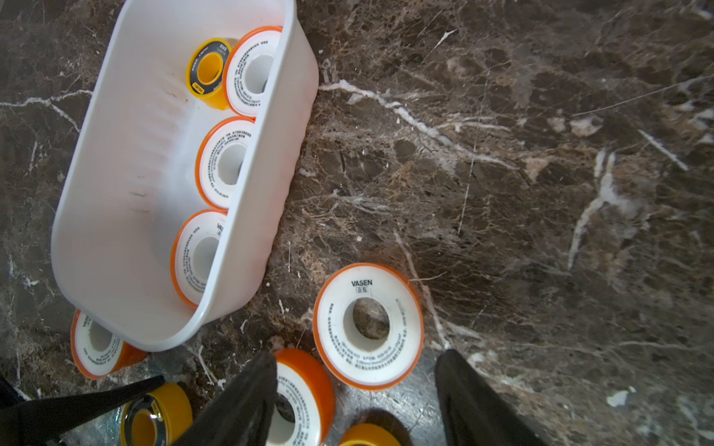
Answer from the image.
Is the claim 'the black-ringed yellow spool @ [204, 70] is nearer the camera than the orange-rimmed spool @ [373, 364]' false?
(a) no (b) yes
Answer:
b
Scanning the photo from the right edge inward, does the orange-rimmed spool @ [373, 364] show up earlier than the black-ringed yellow spool @ [204, 70]?
(a) yes (b) no
Answer:
a
Poking the orange-rimmed roll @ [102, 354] so it drifts away from the orange-rimmed spool @ [373, 364]: left or right side, as the camera sees it?
(a) left (b) right
Answer:
b
If something struck the black-ringed yellow spool @ [204, 70] on its left as seen in the photo, would the black-ringed yellow spool @ [204, 70] move toward the edge or the middle of the frame?
(a) the middle (b) the edge
Answer:
a
If the photo were rotated 90 degrees clockwise, which would be further right: the black-ringed yellow spool @ [204, 70] or the orange-rimmed roll?
(a) the orange-rimmed roll (b) the black-ringed yellow spool
Answer:
b
With +z pointing forward from the camera, does the orange-rimmed spool @ [373, 364] have the lesser z coordinate compared with the black-ringed yellow spool @ [204, 70]?
(a) no (b) yes
Answer:
b
